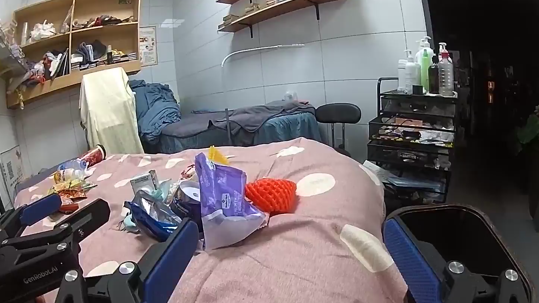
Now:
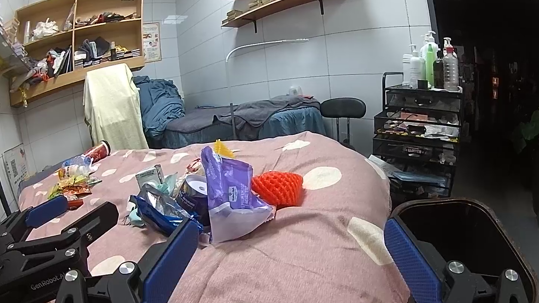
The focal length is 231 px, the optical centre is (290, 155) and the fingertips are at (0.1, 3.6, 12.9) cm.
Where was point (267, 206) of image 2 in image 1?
[260, 213]
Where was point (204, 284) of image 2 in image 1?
[197, 290]
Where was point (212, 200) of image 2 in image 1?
[205, 208]
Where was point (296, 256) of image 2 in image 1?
[289, 264]
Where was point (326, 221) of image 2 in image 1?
[319, 229]
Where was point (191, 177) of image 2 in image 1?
[185, 183]
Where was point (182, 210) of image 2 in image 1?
[176, 216]
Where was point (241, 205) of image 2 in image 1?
[234, 212]
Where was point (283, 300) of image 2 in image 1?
out of view
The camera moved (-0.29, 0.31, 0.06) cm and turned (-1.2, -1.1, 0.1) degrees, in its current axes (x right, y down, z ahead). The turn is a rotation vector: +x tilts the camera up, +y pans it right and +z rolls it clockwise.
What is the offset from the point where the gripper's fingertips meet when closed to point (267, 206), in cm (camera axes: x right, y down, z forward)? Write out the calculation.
In image 1: (260, 213)
Lens distortion: small
Without the rotation = (260, 213) rotated by (1.2, 1.1, -0.1) degrees = (265, 208)
Shift in x = 265 - 267 = -2 px, too small to triangulate
Depth ≈ 26.4 cm
Right of the camera ≈ -2.8 cm
Down from the camera ≈ 5.9 cm
Offset = (right, down, depth) - fingertips = (-2.8, 5.9, 26.4) - (0.1, 3.6, 12.9) = (-2.9, 2.3, 13.5) cm
If I closed now, would that point be between the fingertips? no
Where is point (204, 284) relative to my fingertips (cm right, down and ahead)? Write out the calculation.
In image 1: (197, 290)
Lens distortion: too large to triangulate
Depth ≈ 16.7 cm
Right of the camera ≈ -7.5 cm
Down from the camera ≈ 11.2 cm
Offset = (right, down, depth) - fingertips = (-7.5, 11.2, 16.7) - (0.1, 3.6, 12.9) = (-7.6, 7.6, 3.8) cm
If I closed now, would that point be between the fingertips? no
